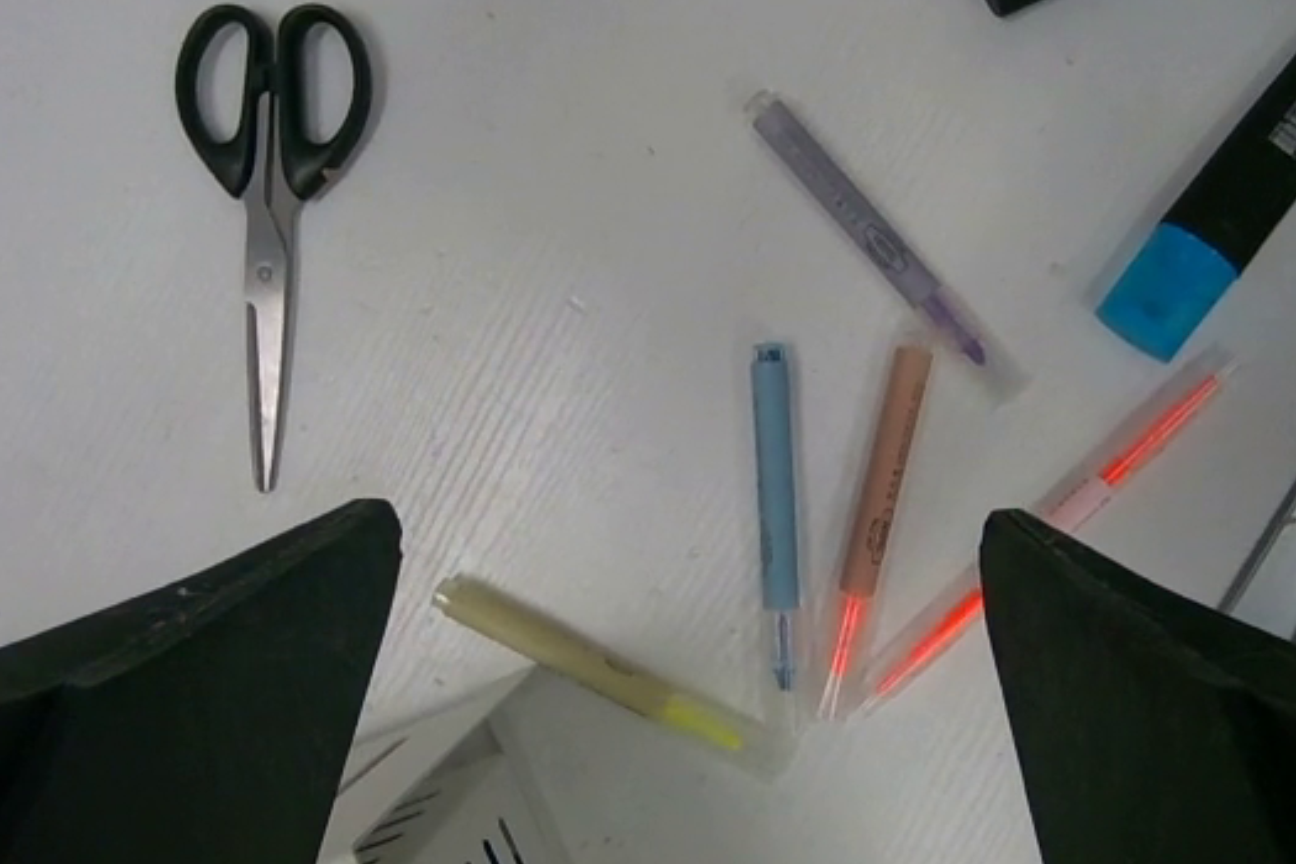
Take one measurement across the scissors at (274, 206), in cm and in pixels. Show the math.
Real span: about 14.4 cm
Edge pixels: (274, 40), (274, 482)
Span in pixels = 482 - 40 = 442 px
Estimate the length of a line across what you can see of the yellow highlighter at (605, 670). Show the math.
Real span: about 12.1 cm
Edge pixels: (441, 587), (786, 763)
Span in pixels = sqrt((786 - 441)^2 + (763 - 587)^2) = 387 px
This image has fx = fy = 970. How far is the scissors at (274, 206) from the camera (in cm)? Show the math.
Depth = focal length * real span / span in pixels = 970 * 14.4 / 442 = 31.6 cm
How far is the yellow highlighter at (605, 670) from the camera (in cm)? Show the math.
Depth = focal length * real span / span in pixels = 970 * 12.1 / 387 = 30.3 cm
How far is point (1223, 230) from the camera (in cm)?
27.2
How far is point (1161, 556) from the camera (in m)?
0.289
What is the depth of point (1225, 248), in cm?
27.1
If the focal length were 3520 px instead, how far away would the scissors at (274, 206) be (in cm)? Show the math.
Depth = focal length * real span / span in pixels = 3520 * 14.4 / 442 = 114.7 cm
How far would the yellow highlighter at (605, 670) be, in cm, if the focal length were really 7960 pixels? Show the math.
Depth = focal length * real span / span in pixels = 7960 * 12.1 / 387 = 248.9 cm
